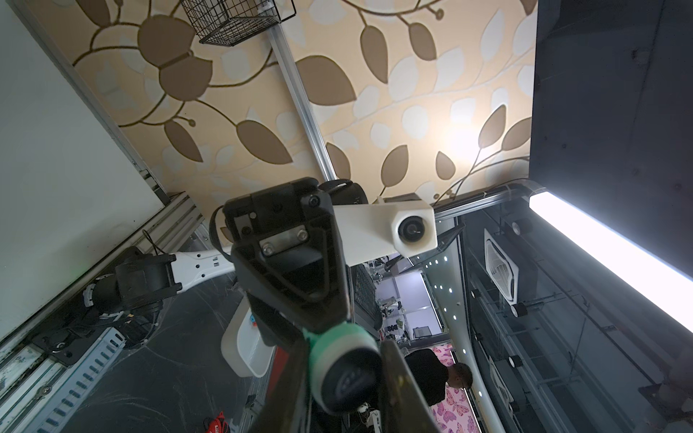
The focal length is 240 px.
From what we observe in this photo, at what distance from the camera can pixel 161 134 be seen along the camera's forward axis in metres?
0.60

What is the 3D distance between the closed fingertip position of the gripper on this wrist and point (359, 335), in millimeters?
15

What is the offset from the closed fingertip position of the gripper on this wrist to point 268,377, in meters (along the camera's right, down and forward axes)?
(-0.247, 0.434, 0.677)

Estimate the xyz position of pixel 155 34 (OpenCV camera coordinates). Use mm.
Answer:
(-397, -354, 503)

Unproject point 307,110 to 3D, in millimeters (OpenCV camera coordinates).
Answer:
(-86, -223, 547)

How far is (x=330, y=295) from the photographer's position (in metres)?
0.11

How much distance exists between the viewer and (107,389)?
39.2 centimetres

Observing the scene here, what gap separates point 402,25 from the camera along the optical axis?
49.6 centimetres

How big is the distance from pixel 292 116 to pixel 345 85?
14.2 centimetres

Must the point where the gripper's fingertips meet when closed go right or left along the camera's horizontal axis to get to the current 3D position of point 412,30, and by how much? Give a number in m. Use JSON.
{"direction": "right", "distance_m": 0.139}

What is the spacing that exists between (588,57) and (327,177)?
2.96 metres

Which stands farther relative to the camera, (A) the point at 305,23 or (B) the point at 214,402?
(B) the point at 214,402

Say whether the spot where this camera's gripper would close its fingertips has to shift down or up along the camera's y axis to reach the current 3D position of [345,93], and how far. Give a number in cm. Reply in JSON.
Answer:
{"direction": "up", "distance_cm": 31.3}

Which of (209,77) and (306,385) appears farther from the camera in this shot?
(209,77)

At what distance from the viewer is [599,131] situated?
2.28 meters

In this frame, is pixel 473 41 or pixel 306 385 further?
pixel 473 41

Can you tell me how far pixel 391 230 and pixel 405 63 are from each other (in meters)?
0.47

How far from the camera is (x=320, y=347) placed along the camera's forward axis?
0.280 feet

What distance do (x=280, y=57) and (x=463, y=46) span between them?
0.39 metres

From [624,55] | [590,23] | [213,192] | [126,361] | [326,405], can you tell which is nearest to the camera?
[326,405]

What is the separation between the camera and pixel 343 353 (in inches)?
3.21

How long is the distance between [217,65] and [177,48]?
8.4cm

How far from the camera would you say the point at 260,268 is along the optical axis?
0.464 feet

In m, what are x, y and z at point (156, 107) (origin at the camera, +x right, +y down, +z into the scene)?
(-0.446, -0.239, 0.569)

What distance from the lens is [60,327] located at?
0.36 metres

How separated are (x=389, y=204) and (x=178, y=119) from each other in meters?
0.62

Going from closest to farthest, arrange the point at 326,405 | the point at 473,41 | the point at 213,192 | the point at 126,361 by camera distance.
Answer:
the point at 326,405, the point at 126,361, the point at 473,41, the point at 213,192
